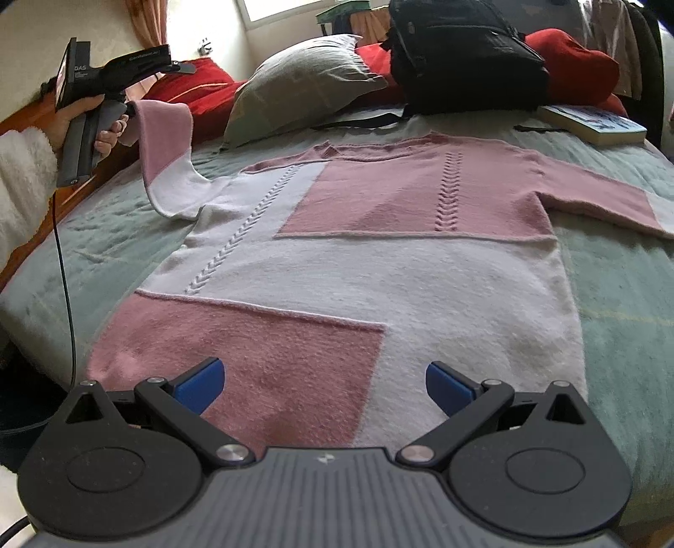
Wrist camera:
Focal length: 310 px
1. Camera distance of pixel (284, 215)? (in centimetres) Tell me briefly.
The distance between the lens and pixel (284, 215) is 36.5 centimetres.
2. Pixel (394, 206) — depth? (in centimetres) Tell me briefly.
Seen from the camera, pixel (394, 206) lies at a depth of 31.3 centimetres.
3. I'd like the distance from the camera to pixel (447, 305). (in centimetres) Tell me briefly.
From the viewpoint of this photo, pixel (447, 305) is 21.8 centimetres away.
